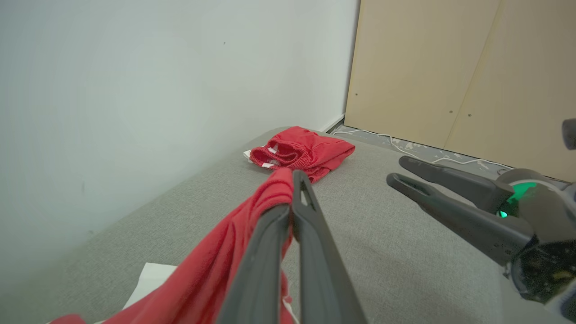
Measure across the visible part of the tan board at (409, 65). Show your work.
Real span ≈ 56.0 cm
Endpoints: (353, 57), (472, 74)
Span in pixels = √((472 − 353)² + (74 − 57)²) = 120 px
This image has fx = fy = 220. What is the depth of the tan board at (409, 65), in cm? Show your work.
Distance from the camera = focal length × real span ÷ span in pixels = 220 × 56.0 ÷ 120 = 102.7 cm
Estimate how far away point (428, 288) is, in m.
0.238
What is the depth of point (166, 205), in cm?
34.0
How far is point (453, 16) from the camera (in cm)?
90.5
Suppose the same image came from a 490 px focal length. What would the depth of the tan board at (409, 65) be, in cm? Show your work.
Distance from the camera = focal length × real span ÷ span in pixels = 490 × 56.0 ÷ 120 = 228.7 cm
